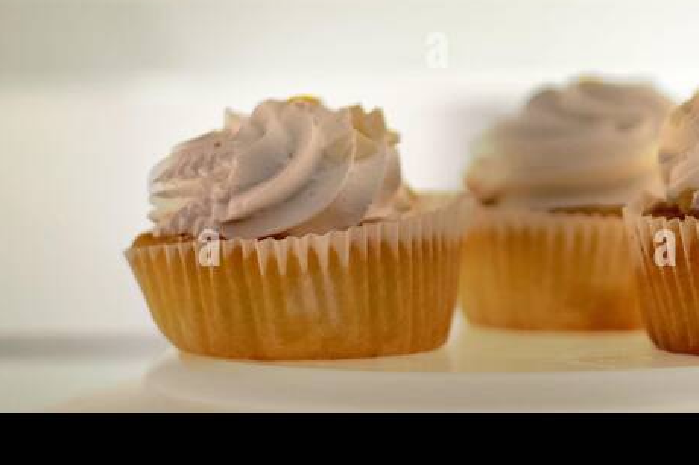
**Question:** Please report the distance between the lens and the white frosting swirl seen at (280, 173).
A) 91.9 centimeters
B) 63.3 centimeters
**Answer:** B

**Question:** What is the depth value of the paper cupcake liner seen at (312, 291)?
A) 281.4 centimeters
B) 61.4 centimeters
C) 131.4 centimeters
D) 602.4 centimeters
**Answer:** B

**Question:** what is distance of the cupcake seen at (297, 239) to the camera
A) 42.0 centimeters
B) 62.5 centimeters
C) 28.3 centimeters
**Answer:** B

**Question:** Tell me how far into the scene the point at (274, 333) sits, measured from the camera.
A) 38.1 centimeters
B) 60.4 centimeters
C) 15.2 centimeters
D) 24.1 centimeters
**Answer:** B

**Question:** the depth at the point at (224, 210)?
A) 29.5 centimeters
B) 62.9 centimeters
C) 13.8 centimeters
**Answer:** B

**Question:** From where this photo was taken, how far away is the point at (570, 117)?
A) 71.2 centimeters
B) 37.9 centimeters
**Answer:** A

